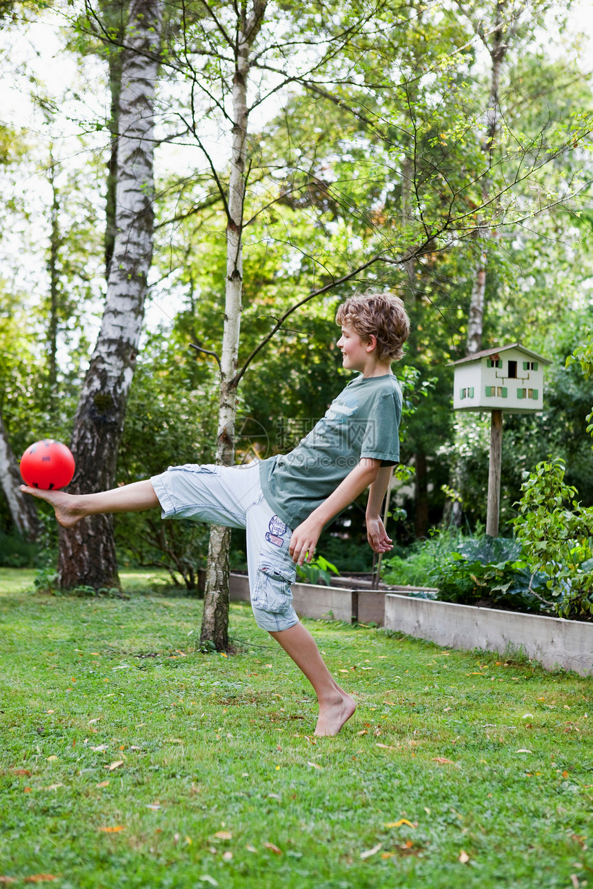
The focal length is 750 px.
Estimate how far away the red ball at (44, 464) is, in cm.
349.4
